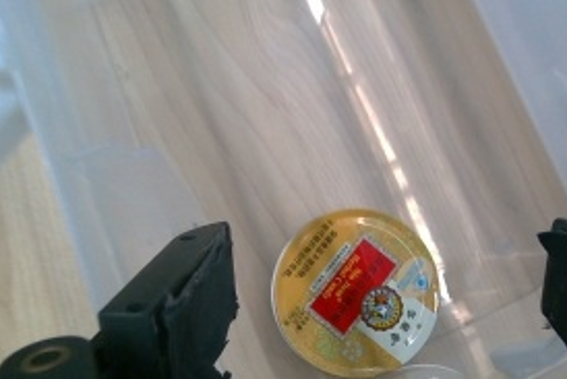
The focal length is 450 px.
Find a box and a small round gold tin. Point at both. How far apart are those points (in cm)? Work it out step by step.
Box: pixel (226, 100), depth ≈ 21.7 cm
Small round gold tin: pixel (354, 295), depth ≈ 18.5 cm
Gap in the image plane ≈ 10.8 cm
Depth gap = 21.7 − 18.5 = 3.2 cm
Total distance = √(gap in the image plane² + depth gap²) = √(10.8² + 3.2²) = 11.3 cm
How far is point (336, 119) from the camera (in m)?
0.224
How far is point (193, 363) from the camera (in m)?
0.075
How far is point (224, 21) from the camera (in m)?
0.225
